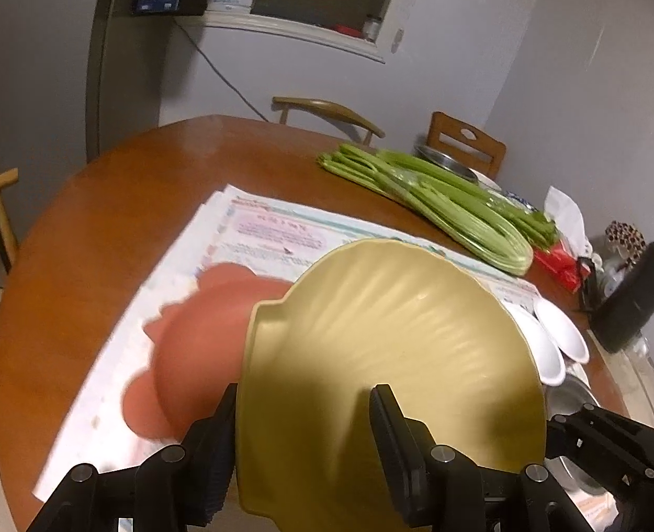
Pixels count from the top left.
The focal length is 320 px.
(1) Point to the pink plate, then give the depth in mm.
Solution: column 194, row 348, 204 millimeters
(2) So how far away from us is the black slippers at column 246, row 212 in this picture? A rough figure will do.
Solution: I can't spot any black slippers.
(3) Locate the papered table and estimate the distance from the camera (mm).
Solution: column 74, row 243, 254 millimeters
